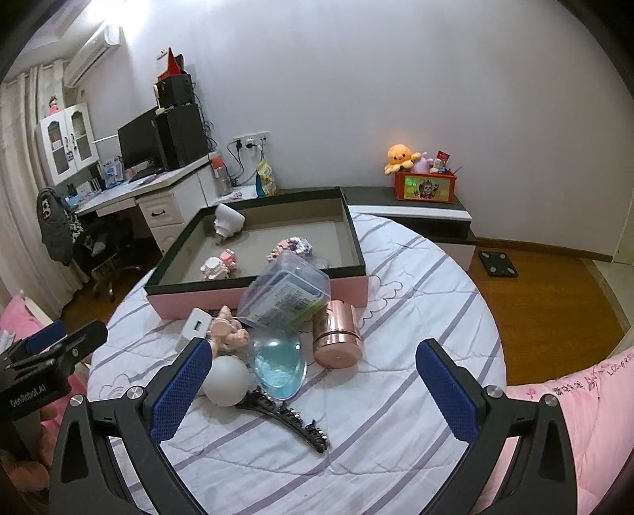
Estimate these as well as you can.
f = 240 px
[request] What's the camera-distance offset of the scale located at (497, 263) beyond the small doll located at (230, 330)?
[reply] 107.6 cm.
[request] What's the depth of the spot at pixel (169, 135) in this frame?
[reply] 103.3 cm.
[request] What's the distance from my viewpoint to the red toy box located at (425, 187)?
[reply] 112.2 cm.
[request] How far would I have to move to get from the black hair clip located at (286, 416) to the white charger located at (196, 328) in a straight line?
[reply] 12.6 cm.
